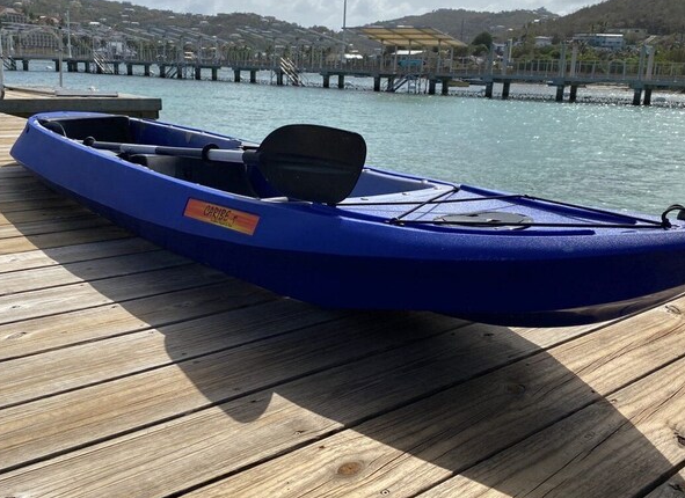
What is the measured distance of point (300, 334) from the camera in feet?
7.55

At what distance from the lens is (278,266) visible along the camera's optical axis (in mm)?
2279

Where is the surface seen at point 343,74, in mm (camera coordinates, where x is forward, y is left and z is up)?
(67348, -129, 18745)

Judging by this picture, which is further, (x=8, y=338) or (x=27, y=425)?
(x=8, y=338)

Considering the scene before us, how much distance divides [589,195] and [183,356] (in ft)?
36.7

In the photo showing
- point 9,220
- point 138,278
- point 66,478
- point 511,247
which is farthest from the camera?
point 9,220

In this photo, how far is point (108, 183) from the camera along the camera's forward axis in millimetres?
3157

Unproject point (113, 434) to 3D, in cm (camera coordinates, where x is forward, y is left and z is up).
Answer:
(166, 59, -48)

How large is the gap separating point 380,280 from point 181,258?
1.38 meters

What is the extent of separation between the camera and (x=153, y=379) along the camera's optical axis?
194cm

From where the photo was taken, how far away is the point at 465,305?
6.16ft

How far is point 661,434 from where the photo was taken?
70.5 inches

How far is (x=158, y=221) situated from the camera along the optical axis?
276 cm

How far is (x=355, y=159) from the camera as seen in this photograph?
7.05 ft

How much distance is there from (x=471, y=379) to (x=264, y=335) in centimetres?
73

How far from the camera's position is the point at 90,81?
56.0 m

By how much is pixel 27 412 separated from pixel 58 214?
2234 mm

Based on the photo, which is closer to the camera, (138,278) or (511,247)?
(511,247)

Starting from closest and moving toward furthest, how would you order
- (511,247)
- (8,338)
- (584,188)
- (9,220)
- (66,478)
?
(66,478)
(511,247)
(8,338)
(9,220)
(584,188)

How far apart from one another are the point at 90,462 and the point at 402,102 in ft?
154

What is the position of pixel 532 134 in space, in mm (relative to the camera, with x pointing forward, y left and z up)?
(24732, -7476, 4494)

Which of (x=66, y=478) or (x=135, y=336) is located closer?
(x=66, y=478)

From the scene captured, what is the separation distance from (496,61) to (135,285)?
64.0 meters
